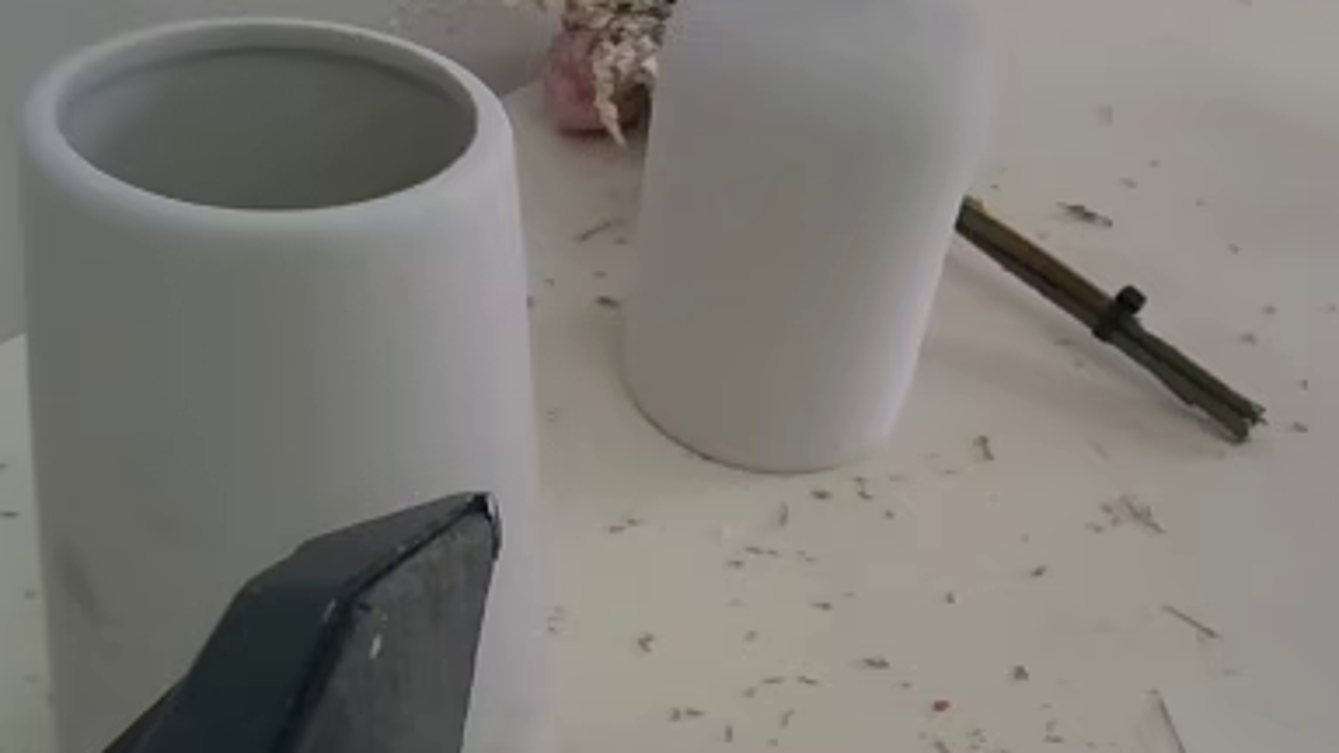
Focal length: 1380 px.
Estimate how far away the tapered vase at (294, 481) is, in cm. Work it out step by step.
Actual span: about 6.6 cm
Edges: (37, 496), (535, 467)
Apparent span = sqrt((535 - 37)^2 + (496 - 467)^2) = 499 px
Distance from the camera = focal length * actual span / apparent span = 1380 * 6.6 / 499 = 18.3 cm
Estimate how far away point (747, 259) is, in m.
0.316
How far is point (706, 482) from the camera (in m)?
0.341
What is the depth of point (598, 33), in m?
0.422
